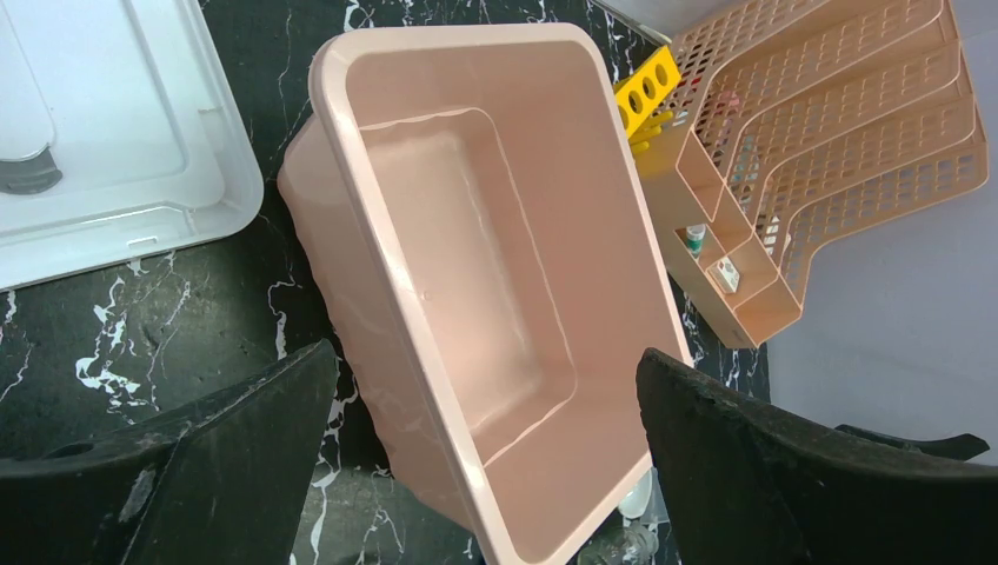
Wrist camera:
**Would someone who claims the white lid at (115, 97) lies right of the image centre be mistaken?**
yes

**From the camera's view, if the gripper moved a little rightward, would the space between it and the white lid get larger or smaller?**
larger

